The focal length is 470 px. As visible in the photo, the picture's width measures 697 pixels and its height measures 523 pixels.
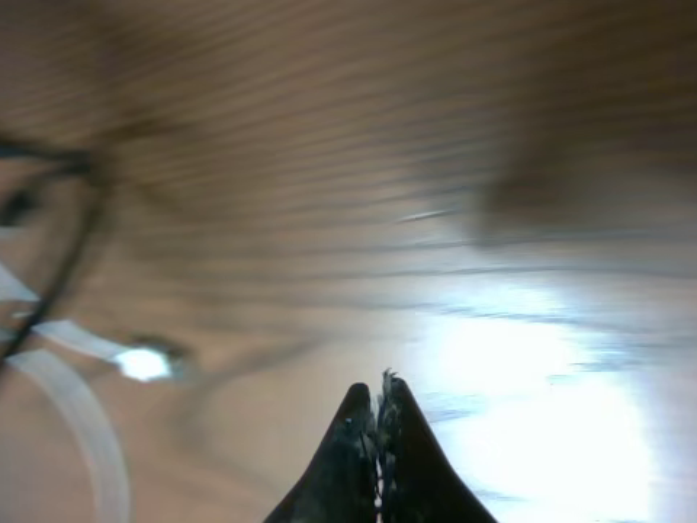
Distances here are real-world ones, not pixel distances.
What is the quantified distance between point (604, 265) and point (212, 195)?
0.125 m

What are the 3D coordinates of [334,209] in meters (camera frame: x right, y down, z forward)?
(-0.004, -0.016, 0.148)

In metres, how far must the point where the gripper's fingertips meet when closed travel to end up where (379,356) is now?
0.061

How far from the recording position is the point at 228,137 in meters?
0.157

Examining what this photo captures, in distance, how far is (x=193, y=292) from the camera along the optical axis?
181mm

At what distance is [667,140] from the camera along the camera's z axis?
4.25 inches

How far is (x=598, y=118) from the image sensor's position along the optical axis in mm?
113

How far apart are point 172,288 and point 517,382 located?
130mm

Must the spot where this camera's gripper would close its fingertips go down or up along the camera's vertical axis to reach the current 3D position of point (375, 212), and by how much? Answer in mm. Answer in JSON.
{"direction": "up", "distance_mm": 49}

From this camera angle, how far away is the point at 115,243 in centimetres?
19.2

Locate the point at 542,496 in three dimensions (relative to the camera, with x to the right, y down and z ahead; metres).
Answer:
(0.060, 0.073, 0.144)

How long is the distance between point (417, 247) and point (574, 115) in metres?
0.054

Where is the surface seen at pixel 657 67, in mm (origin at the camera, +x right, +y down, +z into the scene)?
(71, -45, 105)

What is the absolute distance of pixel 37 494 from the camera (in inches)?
10.61

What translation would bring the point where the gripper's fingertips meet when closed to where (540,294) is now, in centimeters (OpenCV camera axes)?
(5.0, -2.5, 3.4)

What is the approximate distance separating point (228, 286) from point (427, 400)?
8.1 cm

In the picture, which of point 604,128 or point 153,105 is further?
point 153,105

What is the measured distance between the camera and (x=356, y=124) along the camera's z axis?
0.453 ft

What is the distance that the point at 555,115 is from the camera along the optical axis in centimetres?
11.6

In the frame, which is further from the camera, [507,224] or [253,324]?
[253,324]

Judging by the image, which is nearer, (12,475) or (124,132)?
(124,132)

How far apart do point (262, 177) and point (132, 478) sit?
0.168m

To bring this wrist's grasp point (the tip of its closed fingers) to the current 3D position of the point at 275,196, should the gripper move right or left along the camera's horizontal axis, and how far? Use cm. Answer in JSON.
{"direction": "left", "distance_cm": 2.7}

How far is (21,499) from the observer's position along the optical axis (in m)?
0.278

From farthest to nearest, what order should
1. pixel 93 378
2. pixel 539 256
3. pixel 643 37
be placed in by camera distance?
1. pixel 93 378
2. pixel 539 256
3. pixel 643 37

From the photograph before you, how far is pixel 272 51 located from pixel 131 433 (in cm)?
17.9

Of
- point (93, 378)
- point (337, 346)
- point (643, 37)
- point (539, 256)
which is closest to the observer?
point (643, 37)
